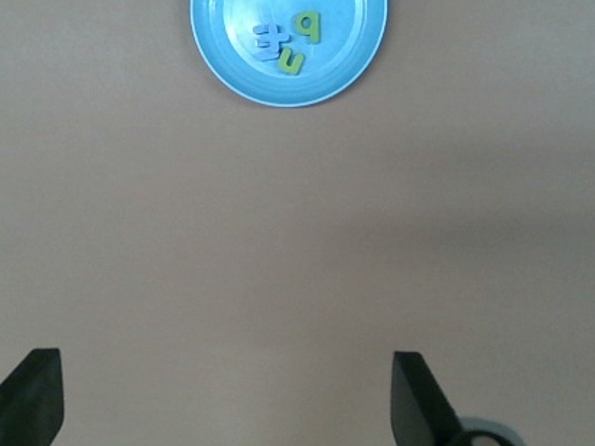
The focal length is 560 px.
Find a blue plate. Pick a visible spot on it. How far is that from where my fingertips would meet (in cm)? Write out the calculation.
Where the fingertips would meet: pixel (226, 383), depth: about 16.4 cm
Blue plate: pixel (288, 0), depth: about 58.1 cm
Forward = object depth - fingertip depth = 58.1 - 16.4 = 41.7 cm
Right of the fingertips: about 3.8 cm
Down from the fingertips: about -24.0 cm
Distance = sqrt(forward^2 + right^2 + down^2) = sqrt(41.7^2 + 3.8^2 + (-24.0)^2) = 48.3 cm
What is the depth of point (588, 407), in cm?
63.1
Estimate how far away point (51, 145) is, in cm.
62.6
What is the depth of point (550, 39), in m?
0.57
